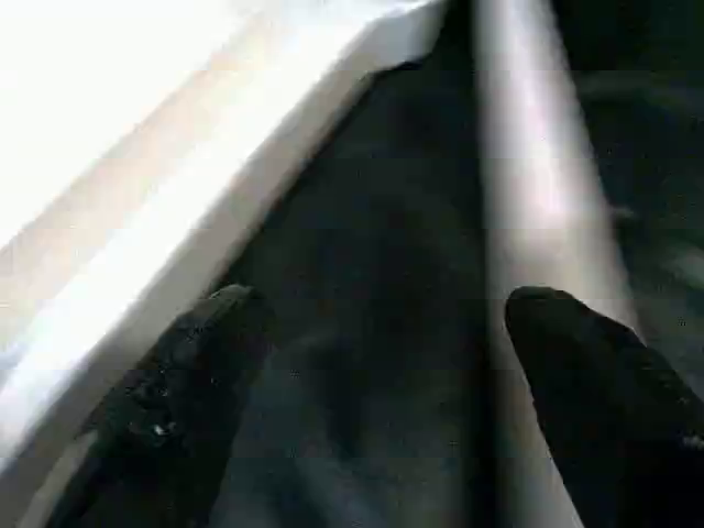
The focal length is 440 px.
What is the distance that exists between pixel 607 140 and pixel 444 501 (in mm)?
233

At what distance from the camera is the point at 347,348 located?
7.71 inches

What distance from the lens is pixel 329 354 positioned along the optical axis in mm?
194

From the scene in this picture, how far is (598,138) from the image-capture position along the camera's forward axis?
10.65 inches

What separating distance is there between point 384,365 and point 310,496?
0.060m

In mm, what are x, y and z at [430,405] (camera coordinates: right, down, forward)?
(33, 59, 185)

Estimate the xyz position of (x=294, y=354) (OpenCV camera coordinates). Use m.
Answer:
(-0.026, 0.039, 0.193)

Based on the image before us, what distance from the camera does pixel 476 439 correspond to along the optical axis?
0.176m

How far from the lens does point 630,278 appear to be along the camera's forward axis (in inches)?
8.66

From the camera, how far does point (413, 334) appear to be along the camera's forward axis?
201 mm

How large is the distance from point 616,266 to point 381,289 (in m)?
0.123

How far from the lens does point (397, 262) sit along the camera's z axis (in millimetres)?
219

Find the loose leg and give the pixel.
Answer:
(534, 220)

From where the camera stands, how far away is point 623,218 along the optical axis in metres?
0.239
